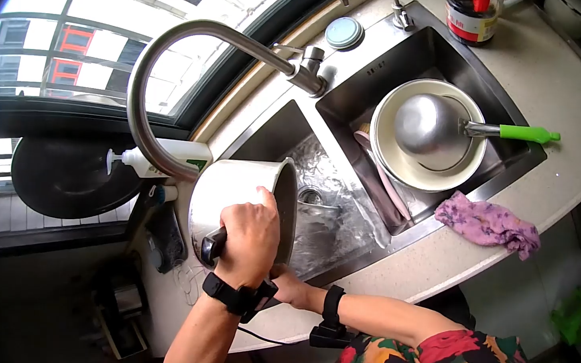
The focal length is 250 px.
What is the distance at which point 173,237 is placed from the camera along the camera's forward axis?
2.433ft

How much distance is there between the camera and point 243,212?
29.4 centimetres

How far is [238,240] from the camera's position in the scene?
271 mm

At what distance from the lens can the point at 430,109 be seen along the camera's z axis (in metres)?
0.34

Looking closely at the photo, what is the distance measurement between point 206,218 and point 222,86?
354mm

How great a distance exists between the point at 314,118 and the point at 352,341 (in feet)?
1.37

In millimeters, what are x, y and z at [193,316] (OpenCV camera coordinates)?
(-112, 144, 226)

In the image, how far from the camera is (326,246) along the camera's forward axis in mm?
659

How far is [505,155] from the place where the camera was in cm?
38.3

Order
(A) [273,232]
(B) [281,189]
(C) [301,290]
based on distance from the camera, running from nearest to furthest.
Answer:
(A) [273,232] < (C) [301,290] < (B) [281,189]

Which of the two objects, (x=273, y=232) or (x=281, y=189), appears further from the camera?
(x=281, y=189)

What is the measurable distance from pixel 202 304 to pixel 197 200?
0.21m

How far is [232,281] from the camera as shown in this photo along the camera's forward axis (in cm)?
24.7

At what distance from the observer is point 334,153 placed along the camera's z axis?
1.541ft

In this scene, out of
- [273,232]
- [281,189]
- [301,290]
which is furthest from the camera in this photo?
[281,189]

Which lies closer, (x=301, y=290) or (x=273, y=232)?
(x=273, y=232)

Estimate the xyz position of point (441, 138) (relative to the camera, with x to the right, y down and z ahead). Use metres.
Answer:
(0.234, -0.074, 0.328)

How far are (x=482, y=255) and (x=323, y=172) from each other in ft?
1.53

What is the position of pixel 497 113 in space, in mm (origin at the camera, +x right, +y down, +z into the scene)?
(395, -148, 338)

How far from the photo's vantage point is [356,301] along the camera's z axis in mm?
311

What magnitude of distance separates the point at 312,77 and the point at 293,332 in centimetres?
55.9

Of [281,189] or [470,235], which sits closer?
[470,235]

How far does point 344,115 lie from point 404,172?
26.2 cm
